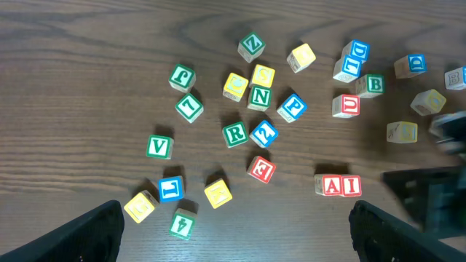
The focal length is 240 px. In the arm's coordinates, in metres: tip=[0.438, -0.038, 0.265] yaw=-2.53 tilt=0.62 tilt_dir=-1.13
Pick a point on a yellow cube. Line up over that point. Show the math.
Yellow cube: pixel (217, 192)
Spot straight below the gripper: (213, 182)
Gap right in the image ~ 0.006 m
Gap up in the image ~ -0.014 m
Image right, in the arm's axes = (cos(yaw), sin(yaw)) = (cos(-2.53), sin(-2.53)) = (-0.819, -0.574)
Image up, in the arm's axes = (-sin(yaw), cos(yaw)) = (0.574, -0.819)
Move = gap right * image right + gap up * image up = 0.006 * (-0.819, -0.574) + (-0.014) * (0.574, -0.819) = (-0.013, 0.008) m
New position = tip + move = (0.438, -0.038) + (-0.013, 0.008) = (0.425, -0.030) m
Length of the move = sqrt((-0.013)**2 + 0.008**2) = 0.015 m
Lined up before moving (within 0.02 m)? 0.015 < 0.02, so yes
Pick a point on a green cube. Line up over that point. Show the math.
Green cube: pixel (182, 80)
Spot straight below the gripper: (213, 182)
Gap right in the image ~ -0.048 m
Gap up in the image ~ 0.146 m
Image right, in the arm's axes = (cos(yaw), sin(yaw)) = (cos(-2.53), sin(-2.53)) = (-0.819, -0.574)
Image up, in the arm's axes = (-sin(yaw), cos(yaw)) = (0.574, -0.819)
Move = gap right * image right + gap up * image up = -0.048 * (-0.819, -0.574) + 0.146 * (0.574, -0.819) = (0.123, -0.092) m
New position = tip + move = (0.438, -0.038) + (0.123, -0.092) = (0.561, -0.130) m
Length of the move = sqrt(0.123**2 + (-0.092)**2) = 0.154 m
Lined up before moving (within 0.02 m)? 0.154 >= 0.02, so no
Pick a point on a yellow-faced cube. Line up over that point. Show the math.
Yellow-faced cube: pixel (264, 73)
Spot straight below the gripper: (213, 182)
Gap right in the image ~ 0.074 m
Gap up in the image ~ 0.163 m
Image right, in the arm's axes = (cos(yaw), sin(yaw)) = (cos(-2.53), sin(-2.53)) = (-0.819, -0.574)
Image up, in the arm's axes = (-sin(yaw), cos(yaw)) = (0.574, -0.819)
Move = gap right * image right + gap up * image up = 0.074 * (-0.819, -0.574) + 0.163 * (0.574, -0.819) = (0.033, -0.176) m
New position = tip + move = (0.438, -0.038) + (0.033, -0.176) = (0.471, -0.214) m
Length of the move = sqrt(0.033**2 + (-0.176)**2) = 0.179 m
Lined up before moving (within 0.02 m)? 0.179 >= 0.02, so no
